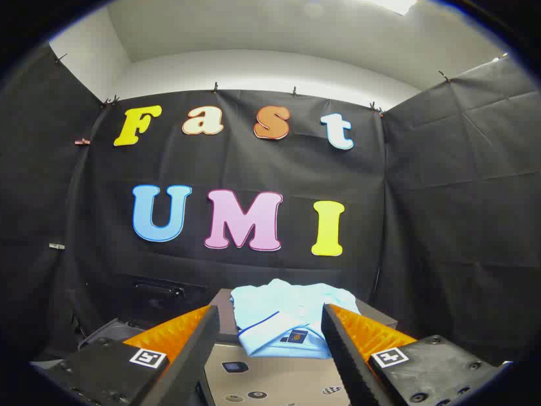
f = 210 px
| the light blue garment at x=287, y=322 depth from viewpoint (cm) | 29.8 |
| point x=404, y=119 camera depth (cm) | 97.2 |
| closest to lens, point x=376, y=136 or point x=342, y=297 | point x=342, y=297 |
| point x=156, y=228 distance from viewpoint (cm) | 90.6 |
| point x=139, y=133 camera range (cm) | 102.1 |
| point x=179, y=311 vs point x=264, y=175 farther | point x=264, y=175 |
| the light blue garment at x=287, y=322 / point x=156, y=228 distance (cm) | 83.8 |
